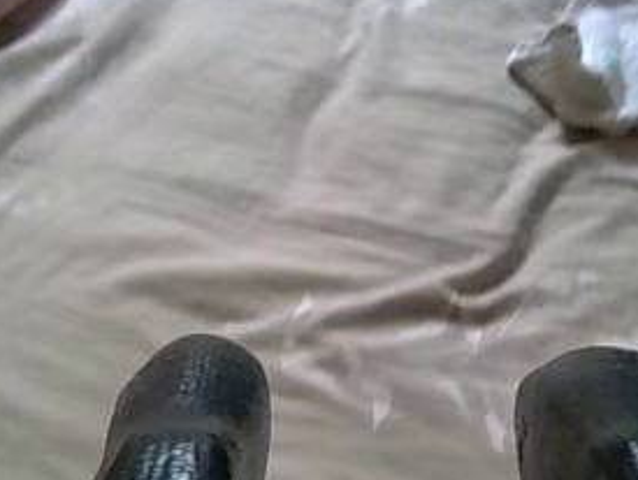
### the depth at point (295,233)?
Approximately 55.4 cm.

### Answer this for the image: point (281,54) closer to the camera than point (244,369)? True or false?
false

### Point (314,35): less than 50 cm from camera? True or false?
false

### From point (133,24), how far is point (281,54)?
Looks like 11.7 cm.

### Distance between point (295,233) and point (314,35) please
Just about 21.5 cm.

### Camera distance of point (532,448)?
I'd estimate 9.8 cm.

### Distance from camera to point (133,24) minus distance to point (397,451): what is it?
Roughly 28.3 cm.

### How much is the distance from point (397,451) to point (532,448)?
Somewhere around 34.4 cm.

